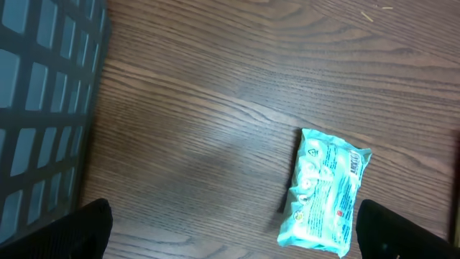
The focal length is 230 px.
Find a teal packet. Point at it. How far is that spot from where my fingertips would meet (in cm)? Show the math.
Where the fingertips would meet: at (228, 213), depth ≈ 9.5 cm
Teal packet: at (331, 162), depth ≈ 25.0 cm
Forward = object depth - fingertip depth = 25.0 - 9.5 = 15.5 cm
Right of the fingertips ≈ 10.9 cm
Down from the fingertips ≈ 0.1 cm
Total distance = √(forward² + right² + down²) = √(15.5² + 10.9² + 0.1²) = 18.9 cm
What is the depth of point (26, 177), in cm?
15.1
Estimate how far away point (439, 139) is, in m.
0.289
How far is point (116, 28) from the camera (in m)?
0.252
